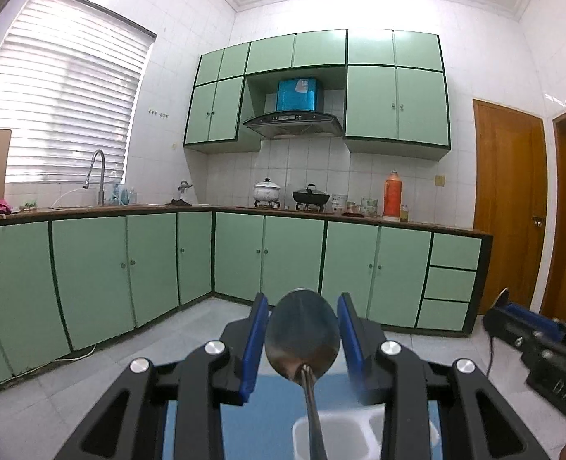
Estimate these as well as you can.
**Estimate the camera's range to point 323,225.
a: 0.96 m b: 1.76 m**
b

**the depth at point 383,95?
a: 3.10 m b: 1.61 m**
b

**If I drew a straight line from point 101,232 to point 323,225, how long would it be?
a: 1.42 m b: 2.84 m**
a

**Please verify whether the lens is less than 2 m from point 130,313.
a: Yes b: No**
a

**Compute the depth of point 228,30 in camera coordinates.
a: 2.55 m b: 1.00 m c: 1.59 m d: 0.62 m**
a

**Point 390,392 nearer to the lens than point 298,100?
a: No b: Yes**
b

